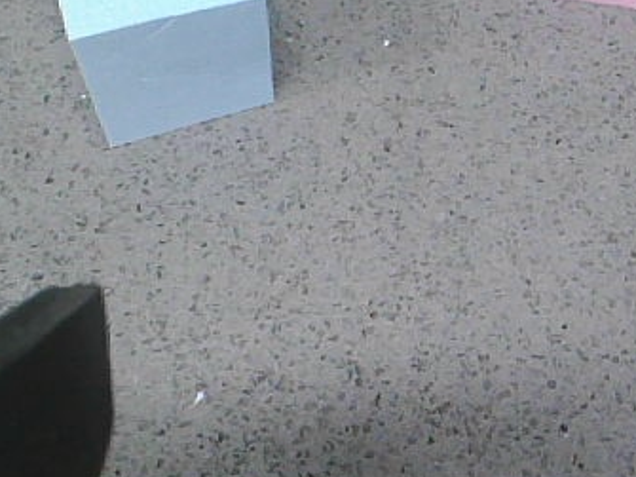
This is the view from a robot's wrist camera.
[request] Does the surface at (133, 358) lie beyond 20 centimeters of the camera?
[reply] Yes.
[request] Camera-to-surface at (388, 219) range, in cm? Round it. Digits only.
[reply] 32
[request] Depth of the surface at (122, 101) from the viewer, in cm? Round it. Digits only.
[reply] 31
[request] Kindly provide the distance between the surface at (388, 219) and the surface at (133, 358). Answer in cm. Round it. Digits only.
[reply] 9
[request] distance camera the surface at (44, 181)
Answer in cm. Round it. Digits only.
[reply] 33
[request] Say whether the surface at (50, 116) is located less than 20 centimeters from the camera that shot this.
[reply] No.
